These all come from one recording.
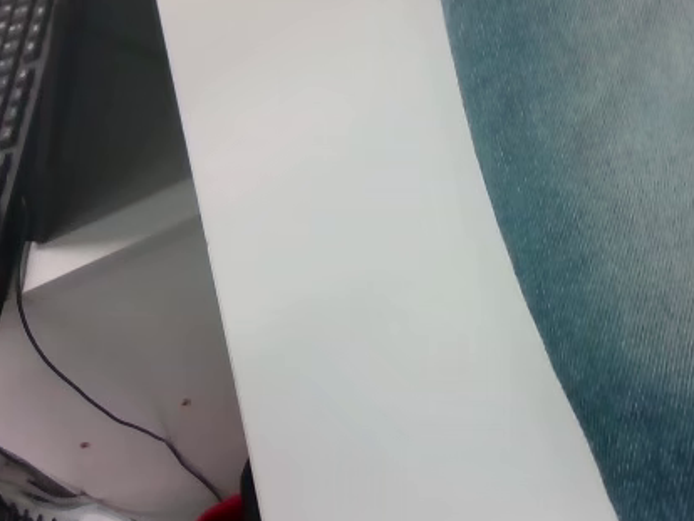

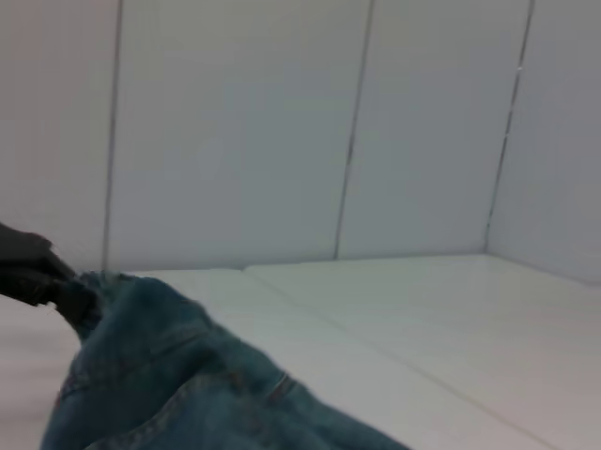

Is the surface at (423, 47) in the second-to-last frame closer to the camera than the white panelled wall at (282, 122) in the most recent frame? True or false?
true
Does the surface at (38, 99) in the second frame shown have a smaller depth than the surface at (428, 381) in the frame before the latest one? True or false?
false
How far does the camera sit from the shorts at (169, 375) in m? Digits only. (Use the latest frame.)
0.335
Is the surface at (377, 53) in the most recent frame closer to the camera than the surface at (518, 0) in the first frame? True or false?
false
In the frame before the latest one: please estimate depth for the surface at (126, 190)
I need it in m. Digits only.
0.693
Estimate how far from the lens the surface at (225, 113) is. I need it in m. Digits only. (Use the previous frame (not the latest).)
0.356
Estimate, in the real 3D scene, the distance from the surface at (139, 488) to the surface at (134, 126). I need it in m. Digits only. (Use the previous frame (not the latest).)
0.357
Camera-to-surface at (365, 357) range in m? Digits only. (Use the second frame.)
0.571
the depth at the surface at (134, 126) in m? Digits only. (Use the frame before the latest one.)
0.726
